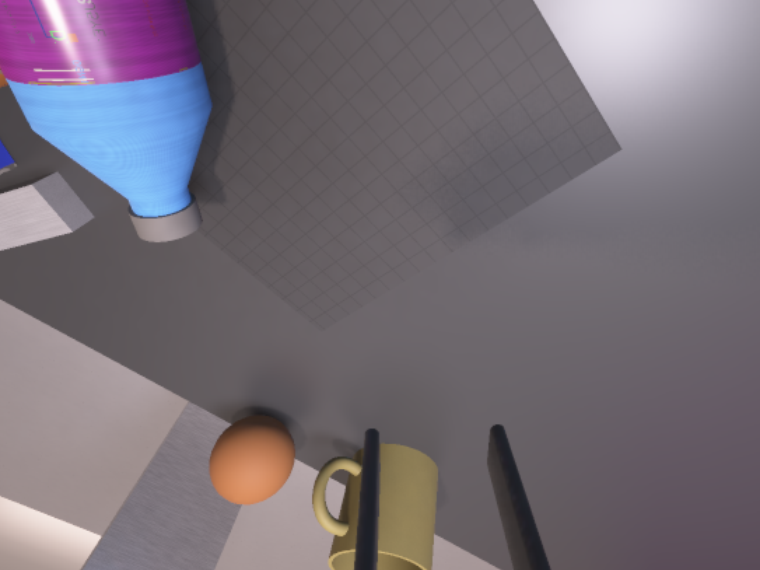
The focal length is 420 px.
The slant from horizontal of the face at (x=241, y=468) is 50 degrees.
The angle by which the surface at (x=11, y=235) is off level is 0 degrees.
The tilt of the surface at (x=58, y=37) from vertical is 69 degrees.
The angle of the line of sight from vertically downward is 41 degrees.
